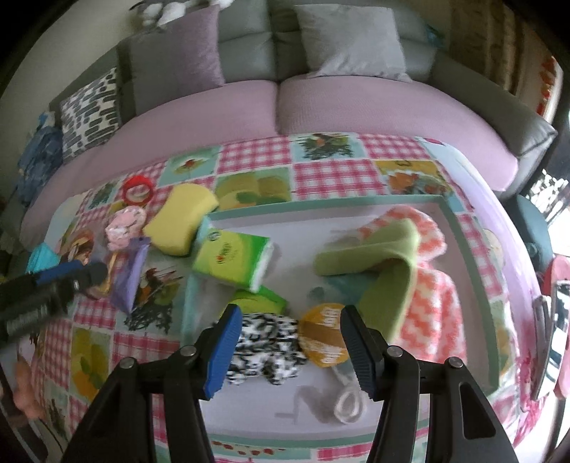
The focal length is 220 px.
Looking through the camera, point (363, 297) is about 6.6 inches away.
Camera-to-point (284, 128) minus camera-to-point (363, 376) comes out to 14.6 inches.
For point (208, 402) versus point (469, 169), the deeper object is point (469, 169).
